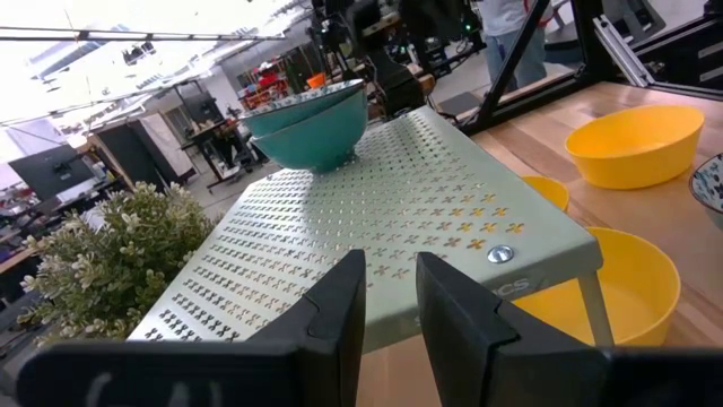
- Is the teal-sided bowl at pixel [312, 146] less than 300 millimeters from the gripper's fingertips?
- Yes.
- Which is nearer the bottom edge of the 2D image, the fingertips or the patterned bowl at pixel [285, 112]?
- The fingertips.
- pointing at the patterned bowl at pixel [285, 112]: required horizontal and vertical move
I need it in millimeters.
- Left 75 millimeters and up 26 millimeters.
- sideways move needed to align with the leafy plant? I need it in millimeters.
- Left 231 millimeters.
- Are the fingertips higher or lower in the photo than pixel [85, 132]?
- Lower.
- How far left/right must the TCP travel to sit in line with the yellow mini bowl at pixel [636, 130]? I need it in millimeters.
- Right 303 millimeters.
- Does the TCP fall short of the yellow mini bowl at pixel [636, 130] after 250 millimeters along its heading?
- Yes.
